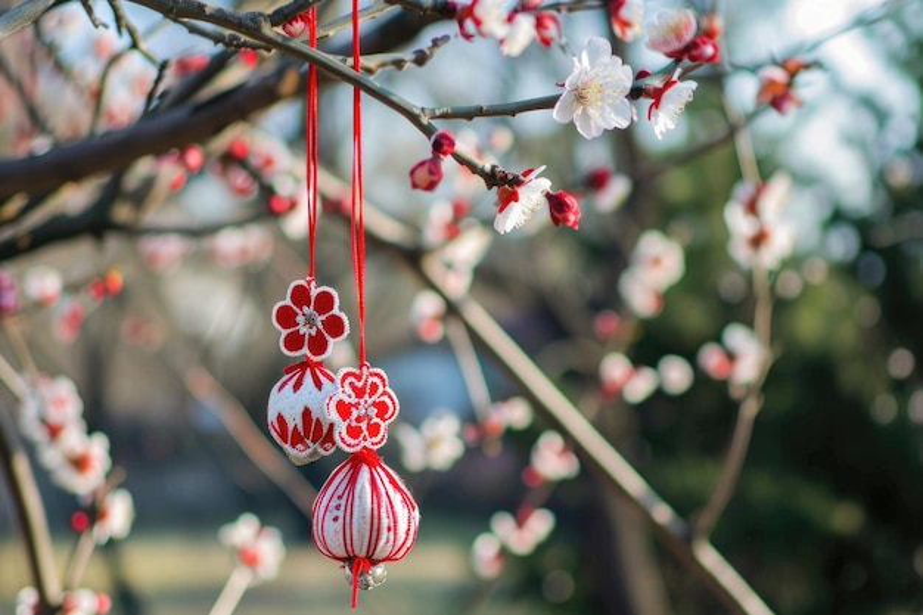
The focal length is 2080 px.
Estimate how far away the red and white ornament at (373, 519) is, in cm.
73.9
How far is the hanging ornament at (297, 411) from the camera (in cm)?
74.0
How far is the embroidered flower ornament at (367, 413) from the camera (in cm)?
73.4
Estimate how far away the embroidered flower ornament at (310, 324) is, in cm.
74.6
